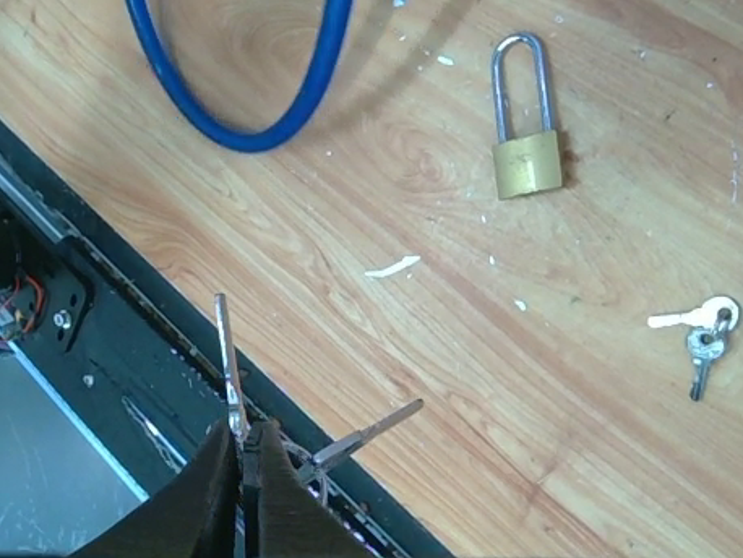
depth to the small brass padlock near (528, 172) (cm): 32
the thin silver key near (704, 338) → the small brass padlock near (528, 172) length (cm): 10
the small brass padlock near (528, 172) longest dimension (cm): 7
